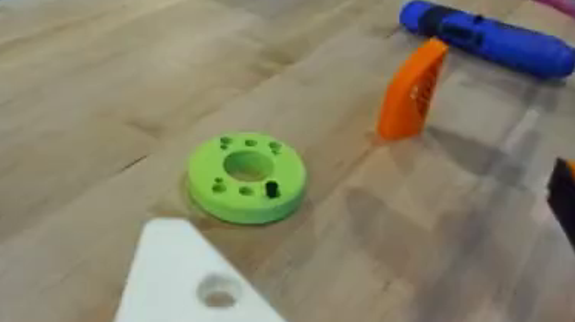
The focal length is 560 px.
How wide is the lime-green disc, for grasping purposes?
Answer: 85 mm
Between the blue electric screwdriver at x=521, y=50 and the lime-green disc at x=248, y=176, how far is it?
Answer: 367 mm
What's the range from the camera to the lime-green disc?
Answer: 433 mm
